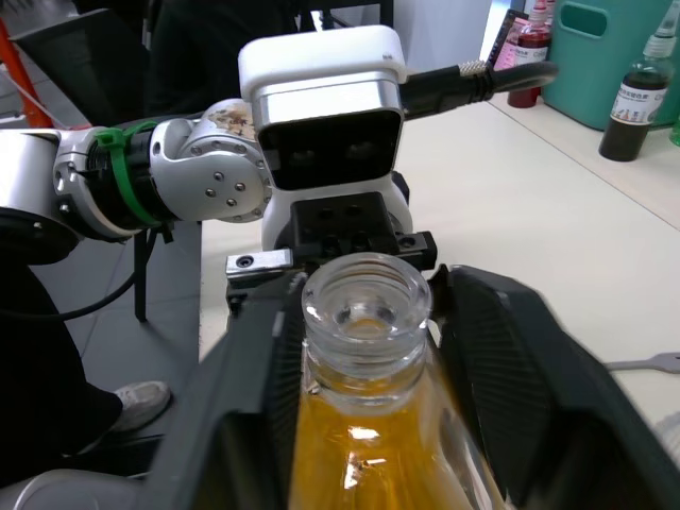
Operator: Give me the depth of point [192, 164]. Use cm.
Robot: 20.8cm.
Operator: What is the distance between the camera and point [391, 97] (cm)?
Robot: 10.8cm.
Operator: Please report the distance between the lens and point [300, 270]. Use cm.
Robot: 13.9cm.
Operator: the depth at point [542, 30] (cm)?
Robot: 50.2cm.
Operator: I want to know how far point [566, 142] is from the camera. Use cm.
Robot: 47.6cm.
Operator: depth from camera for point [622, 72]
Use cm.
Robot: 42.9cm.
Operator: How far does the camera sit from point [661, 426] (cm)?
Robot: 22.0cm.
